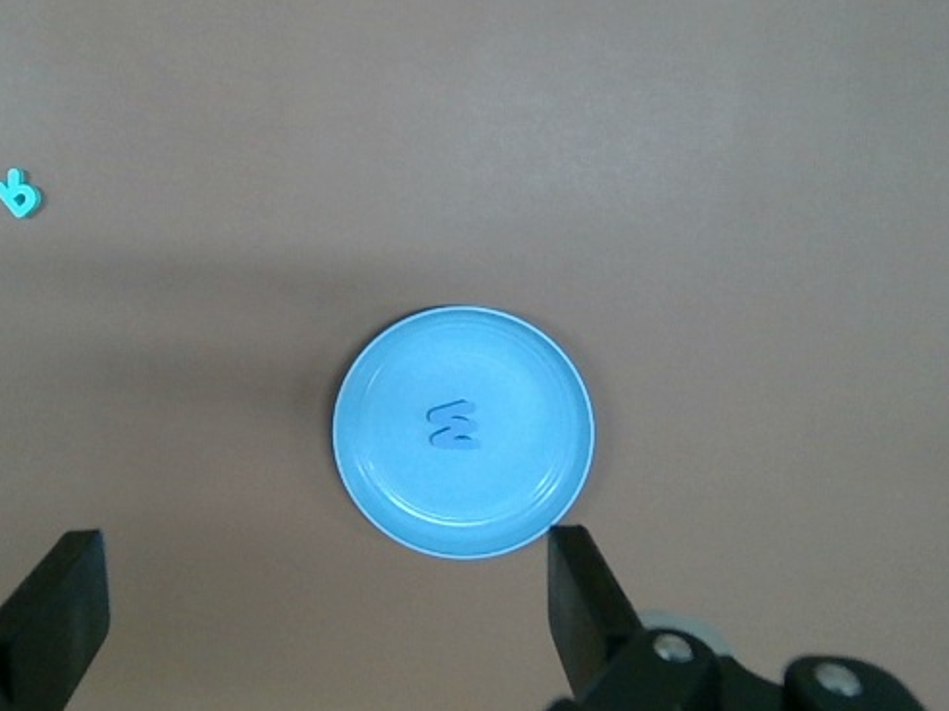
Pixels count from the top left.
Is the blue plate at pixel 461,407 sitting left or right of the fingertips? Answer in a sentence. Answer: To grasp the blue plate at pixel 461,407, the jaws have to slide right.
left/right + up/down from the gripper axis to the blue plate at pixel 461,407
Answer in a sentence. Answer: Aligning the claw with the blue plate at pixel 461,407 in the tool frame takes 8.0 cm right and 10.0 cm down.
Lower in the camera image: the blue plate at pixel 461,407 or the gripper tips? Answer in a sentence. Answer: In the camera image, the gripper tips appear lower than the blue plate at pixel 461,407.
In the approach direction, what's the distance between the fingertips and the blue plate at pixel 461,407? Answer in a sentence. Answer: Moving straight along its axis, the tool tip reaches the level of the blue plate at pixel 461,407 after 41.1 cm.
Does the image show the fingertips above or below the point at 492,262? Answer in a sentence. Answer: The fingertips appear below the point at 492,262 in the image.
